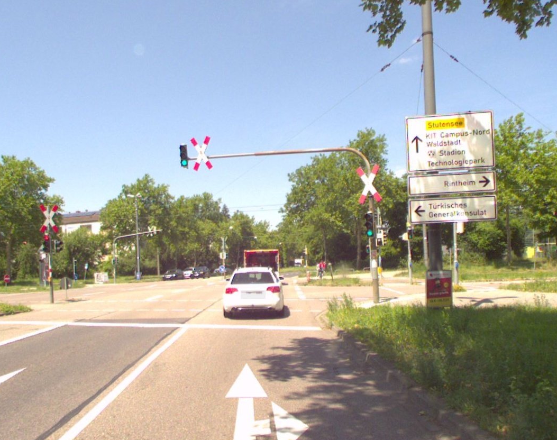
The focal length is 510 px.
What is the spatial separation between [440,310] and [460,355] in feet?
14.9

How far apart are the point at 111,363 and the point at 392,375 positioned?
4221 mm

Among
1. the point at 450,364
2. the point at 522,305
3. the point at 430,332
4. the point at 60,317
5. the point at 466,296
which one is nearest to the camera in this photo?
the point at 450,364

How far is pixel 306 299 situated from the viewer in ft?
64.8

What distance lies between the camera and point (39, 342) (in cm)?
1019

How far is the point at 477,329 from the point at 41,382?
7.27 meters

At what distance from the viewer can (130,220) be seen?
243 ft

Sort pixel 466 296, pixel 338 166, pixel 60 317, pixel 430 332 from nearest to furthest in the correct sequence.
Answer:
pixel 430 332, pixel 60 317, pixel 466 296, pixel 338 166

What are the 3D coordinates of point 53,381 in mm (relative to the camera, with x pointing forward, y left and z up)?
(6593, 3074, -2153)

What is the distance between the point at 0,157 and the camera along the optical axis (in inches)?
2477

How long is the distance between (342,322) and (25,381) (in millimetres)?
6875

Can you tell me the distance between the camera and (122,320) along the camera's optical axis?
14.4 m

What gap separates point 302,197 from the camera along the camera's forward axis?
6313 cm

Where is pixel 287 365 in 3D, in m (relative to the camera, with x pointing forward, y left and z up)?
(7.58, -0.10, -2.15)

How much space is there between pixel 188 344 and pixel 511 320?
664 centimetres

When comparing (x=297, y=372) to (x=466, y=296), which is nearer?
(x=297, y=372)

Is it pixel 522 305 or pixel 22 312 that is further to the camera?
pixel 22 312

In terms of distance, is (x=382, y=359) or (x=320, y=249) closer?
(x=382, y=359)

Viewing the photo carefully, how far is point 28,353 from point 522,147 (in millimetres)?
46897

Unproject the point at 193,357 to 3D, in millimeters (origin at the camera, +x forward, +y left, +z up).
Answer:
(8291, 1453, -2253)

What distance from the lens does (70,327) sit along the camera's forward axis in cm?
1287

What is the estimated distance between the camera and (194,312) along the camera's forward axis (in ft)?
53.7

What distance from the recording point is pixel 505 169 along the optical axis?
165 feet
